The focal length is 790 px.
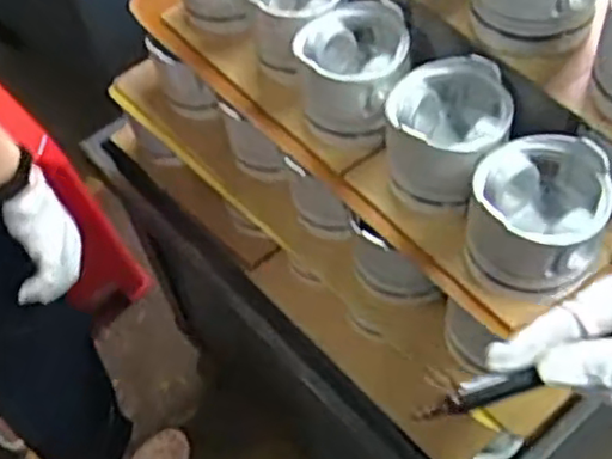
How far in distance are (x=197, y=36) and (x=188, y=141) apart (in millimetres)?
116

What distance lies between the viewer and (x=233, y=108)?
817 mm

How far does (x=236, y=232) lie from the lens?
970 mm

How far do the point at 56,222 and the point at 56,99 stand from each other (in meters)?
1.567

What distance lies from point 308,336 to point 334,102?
0.291 m

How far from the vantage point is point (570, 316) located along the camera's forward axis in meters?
0.395

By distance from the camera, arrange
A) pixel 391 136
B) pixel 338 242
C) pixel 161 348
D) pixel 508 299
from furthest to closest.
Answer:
pixel 161 348
pixel 338 242
pixel 391 136
pixel 508 299

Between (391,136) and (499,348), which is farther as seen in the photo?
(391,136)

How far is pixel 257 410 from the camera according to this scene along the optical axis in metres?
1.493

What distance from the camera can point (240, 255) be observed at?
3.102 ft

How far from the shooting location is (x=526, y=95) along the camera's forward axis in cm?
63.7

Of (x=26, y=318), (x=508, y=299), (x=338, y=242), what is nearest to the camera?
(x=508, y=299)

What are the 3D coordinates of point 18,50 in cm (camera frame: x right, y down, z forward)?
(-78.5, -48.5, 222.4)

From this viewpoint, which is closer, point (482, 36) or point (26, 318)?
point (482, 36)

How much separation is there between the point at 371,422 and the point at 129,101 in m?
0.485

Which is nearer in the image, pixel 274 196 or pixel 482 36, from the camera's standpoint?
pixel 482 36

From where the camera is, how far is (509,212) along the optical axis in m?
0.631

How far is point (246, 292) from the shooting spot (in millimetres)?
923

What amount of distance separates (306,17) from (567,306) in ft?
1.452

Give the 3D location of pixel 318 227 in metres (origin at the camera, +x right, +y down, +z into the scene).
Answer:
(0.013, -0.001, 0.801)

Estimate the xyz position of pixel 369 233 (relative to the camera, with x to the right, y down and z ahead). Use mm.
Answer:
(56, 4, 688)

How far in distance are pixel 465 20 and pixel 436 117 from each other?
8.3 centimetres

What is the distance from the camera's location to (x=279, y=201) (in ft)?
2.743
